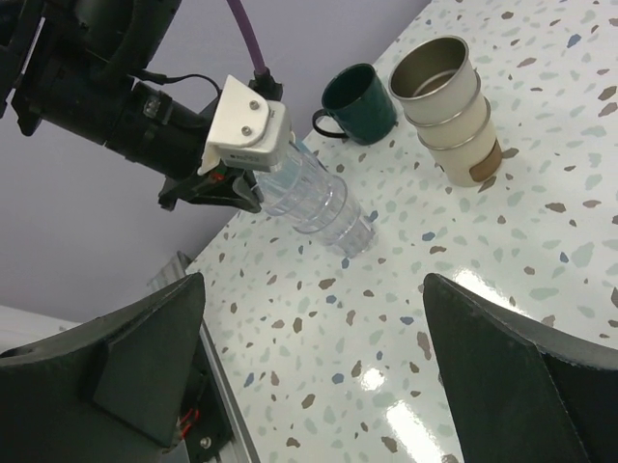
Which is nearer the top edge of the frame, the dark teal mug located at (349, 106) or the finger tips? The dark teal mug located at (349, 106) is closer to the top edge than the finger tips.
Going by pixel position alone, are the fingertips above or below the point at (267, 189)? In the photo, the fingertips are below the point at (267, 189).
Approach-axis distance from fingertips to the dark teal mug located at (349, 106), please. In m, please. Roughly 0.388m ahead of the tips.
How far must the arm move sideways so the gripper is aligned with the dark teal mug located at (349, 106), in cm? It's 4.5cm to the right.
